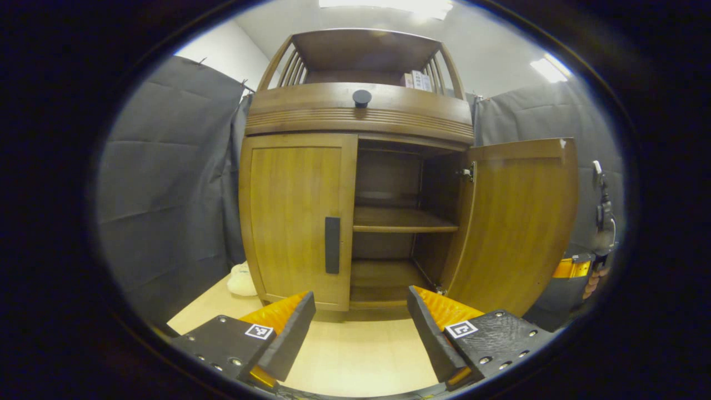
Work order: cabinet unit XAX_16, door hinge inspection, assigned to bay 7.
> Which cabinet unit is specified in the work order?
Unit XAX_16
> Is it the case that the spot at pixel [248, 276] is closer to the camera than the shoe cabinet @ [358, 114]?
No.
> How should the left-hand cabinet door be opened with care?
Grasp its dark vertical handle and pull it gently outward, allowing the door to swing on its hinges.
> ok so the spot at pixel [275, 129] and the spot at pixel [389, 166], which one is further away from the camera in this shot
The spot at pixel [389, 166].
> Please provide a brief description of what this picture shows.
A wide-angle view shows a wooden cabinet with one door open and empty inner shelves, standing on a light-coloured surface in front of dark grey curtains, with gripper jaws in the foreground.
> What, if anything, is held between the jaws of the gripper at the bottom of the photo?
The gripper is not holding anything; its jaws are open and empty.
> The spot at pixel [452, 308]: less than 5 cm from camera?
No.
